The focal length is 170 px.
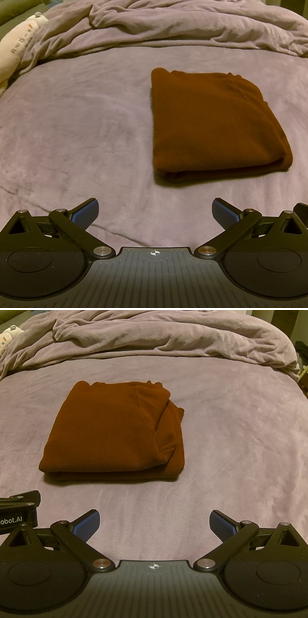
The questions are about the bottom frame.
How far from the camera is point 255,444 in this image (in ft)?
1.049

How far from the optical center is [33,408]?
1.314ft

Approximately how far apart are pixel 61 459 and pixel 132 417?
0.132 meters

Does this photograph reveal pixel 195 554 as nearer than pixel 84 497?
Yes

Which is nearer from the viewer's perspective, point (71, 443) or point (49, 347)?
point (71, 443)

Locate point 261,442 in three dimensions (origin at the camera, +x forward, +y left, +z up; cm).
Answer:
(32.3, -22.6, 4.7)

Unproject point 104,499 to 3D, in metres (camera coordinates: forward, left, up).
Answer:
(0.257, 0.074, -0.053)

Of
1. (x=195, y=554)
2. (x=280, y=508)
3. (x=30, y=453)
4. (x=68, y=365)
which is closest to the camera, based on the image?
(x=195, y=554)

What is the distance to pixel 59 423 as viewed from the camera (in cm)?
28.5

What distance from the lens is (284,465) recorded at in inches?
11.40

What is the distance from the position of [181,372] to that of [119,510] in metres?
0.424

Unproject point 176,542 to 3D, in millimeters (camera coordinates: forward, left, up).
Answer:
(222, -30, -107)

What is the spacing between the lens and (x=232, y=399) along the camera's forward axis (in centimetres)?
39.8

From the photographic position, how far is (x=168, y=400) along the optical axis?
36.8 centimetres

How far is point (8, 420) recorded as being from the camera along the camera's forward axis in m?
0.381

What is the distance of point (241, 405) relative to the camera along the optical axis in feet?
1.263

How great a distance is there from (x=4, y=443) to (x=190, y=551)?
48.4 centimetres

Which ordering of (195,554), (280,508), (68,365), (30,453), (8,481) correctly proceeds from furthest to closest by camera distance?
(68,365) > (30,453) > (8,481) > (280,508) > (195,554)

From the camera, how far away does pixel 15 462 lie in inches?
11.87

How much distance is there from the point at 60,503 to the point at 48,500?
0.025 m

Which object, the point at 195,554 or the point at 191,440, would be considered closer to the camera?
the point at 195,554

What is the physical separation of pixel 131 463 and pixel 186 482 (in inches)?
3.50

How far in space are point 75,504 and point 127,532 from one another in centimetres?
9.4
